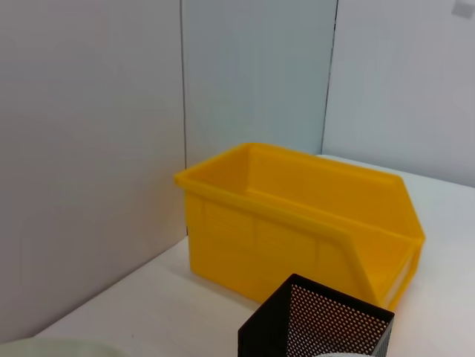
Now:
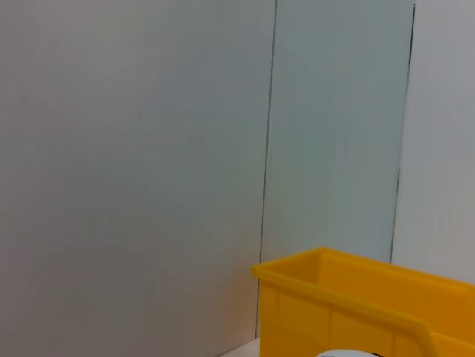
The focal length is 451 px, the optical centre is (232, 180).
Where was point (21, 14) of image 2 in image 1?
out of view
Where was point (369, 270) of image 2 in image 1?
[298, 164]
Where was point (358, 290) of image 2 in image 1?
[286, 184]
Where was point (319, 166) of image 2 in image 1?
[247, 48]
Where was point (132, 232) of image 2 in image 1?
[26, 154]
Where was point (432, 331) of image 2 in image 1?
[357, 221]
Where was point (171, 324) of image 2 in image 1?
[92, 240]
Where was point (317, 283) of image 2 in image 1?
[246, 179]
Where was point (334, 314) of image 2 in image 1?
[259, 222]
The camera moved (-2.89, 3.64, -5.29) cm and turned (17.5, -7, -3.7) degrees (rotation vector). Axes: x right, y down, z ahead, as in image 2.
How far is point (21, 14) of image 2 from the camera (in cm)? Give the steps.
Match in image 1: out of view, so can't triangulate
Estimated depth ≈ 34.8 cm
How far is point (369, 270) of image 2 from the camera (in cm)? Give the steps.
Match in image 1: (298, 164)
Lens distortion: small
With the camera's turn undone = (298, 164) rotated by (-17.5, 7, 3.7) degrees = (356, 313)
Shift in y = 313 - 270 = 43 px
Pixels from centre = 313 - 180 = 133 px
Depth = (focal length · move down - pixels from centre · move ahead) / shift = (451 · 3.64 - 133 · (-5.29)) / 43 = (1641.64 - (-703.57)) / 43 = 2345.21 / 43 = 54.5 cm
